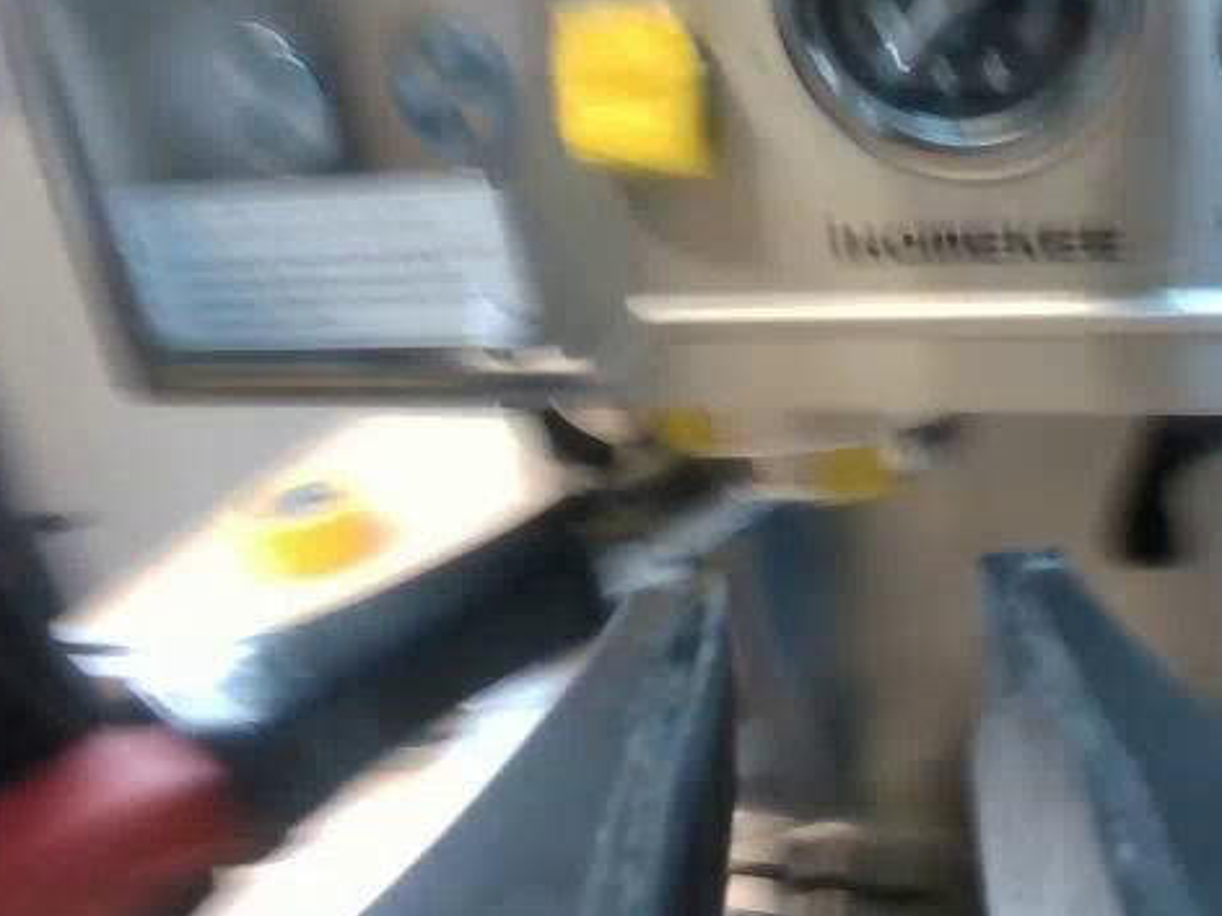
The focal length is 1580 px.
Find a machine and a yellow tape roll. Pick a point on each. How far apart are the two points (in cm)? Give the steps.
Machine: pixel (1085, 84), depth ≈ 21.0 cm
Yellow tape roll: pixel (312, 530), depth ≈ 69.8 cm
Difference across the image ≈ 28.3 cm
Depth difference = 69.8 − 21.0 = 48.8 cm
Total distance = √(difference across the image² + depth difference²) = √(28.3² + 48.8²) = 56.4 cm
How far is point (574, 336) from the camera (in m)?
0.250
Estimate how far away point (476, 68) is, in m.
0.237
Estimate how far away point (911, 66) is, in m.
0.216
